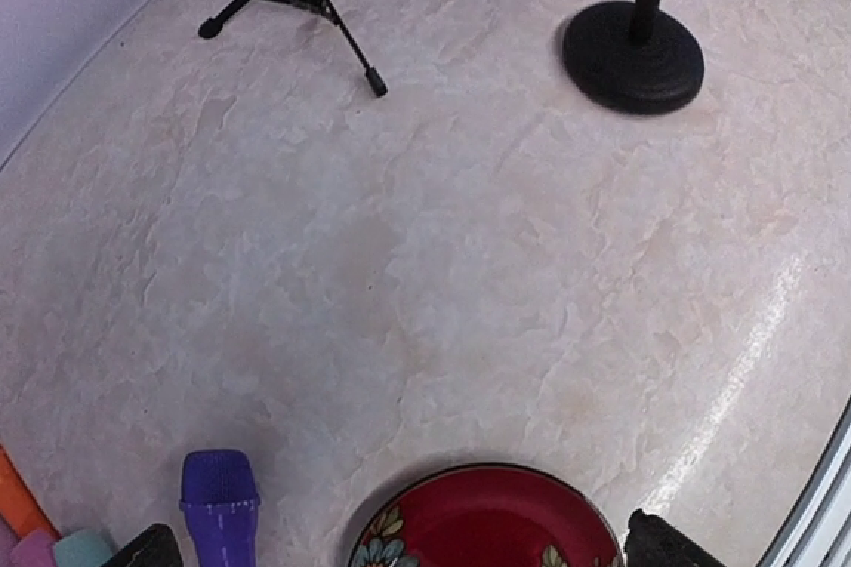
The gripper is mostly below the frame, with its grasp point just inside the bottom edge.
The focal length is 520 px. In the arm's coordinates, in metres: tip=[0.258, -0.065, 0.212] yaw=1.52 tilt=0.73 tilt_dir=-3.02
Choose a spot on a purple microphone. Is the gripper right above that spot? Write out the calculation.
Purple microphone: at (221, 502)
Going straight down, the gripper lands at: (455, 476)
Offset right in the image ≈ -0.127 m
Offset up in the image ≈ -0.015 m
Image right, in the arm's axes = (cos(yaw), sin(yaw)) = (cos(1.52), sin(1.52)) = (0.051, 0.999)
Image up, in the arm's axes = (-sin(yaw), cos(yaw)) = (-0.999, 0.051)
Move = offset right × image right + offset up × image up = -0.127 × (0.051, 0.999) + (-0.015) × (-0.999, 0.051) = (0.009, -0.128) m
New position = tip + move = (0.258, -0.065) + (0.009, -0.128) = (0.267, -0.193) m
Distance to move = √(0.009² + (-0.128)²) = 0.128 m
Lined up (within 0.02 m)? 0.128 ≥ 0.02, so no
